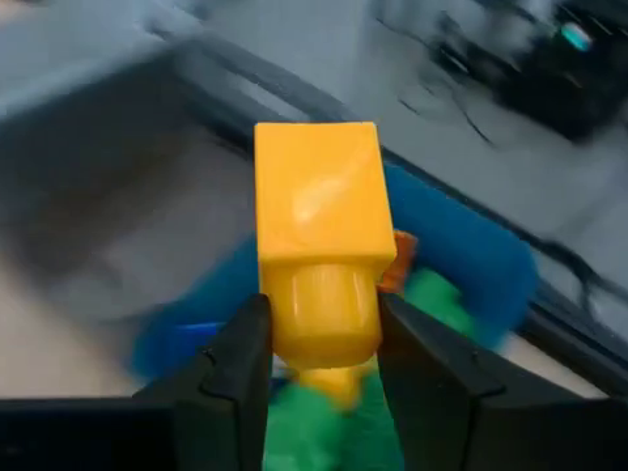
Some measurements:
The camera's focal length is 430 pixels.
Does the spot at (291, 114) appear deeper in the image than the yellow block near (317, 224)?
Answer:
Yes.
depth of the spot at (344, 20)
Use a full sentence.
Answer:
By my estimate, the spot at (344, 20) is 239.0cm from the camera.
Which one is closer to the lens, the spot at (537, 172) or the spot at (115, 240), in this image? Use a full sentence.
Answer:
Between the spot at (537, 172) and the spot at (115, 240), the one more in the foreground is the spot at (115, 240).
